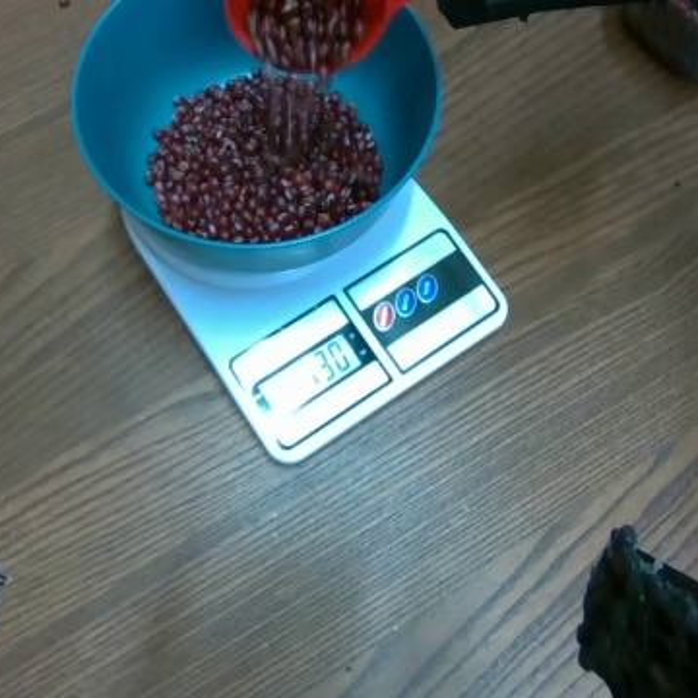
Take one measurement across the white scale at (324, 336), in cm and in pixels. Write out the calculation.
Physical span ≈ 15.0 cm
Opposite edges: (202, 344), (427, 196)
Span in pixels = √((427 - 202)² + (344 - 196)²) = 269 px
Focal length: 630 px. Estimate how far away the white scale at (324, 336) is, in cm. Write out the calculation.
Distance from the camera = focal length × physical span / span in pixels = 630 × 15.0 / 269 = 35.1 cm
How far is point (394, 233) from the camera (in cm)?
34.8
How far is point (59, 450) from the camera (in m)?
0.336
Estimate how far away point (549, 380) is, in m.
0.344
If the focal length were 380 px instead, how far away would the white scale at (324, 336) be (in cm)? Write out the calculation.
Distance from the camera = focal length × physical span / span in pixels = 380 × 15.0 / 269 = 21.2 cm
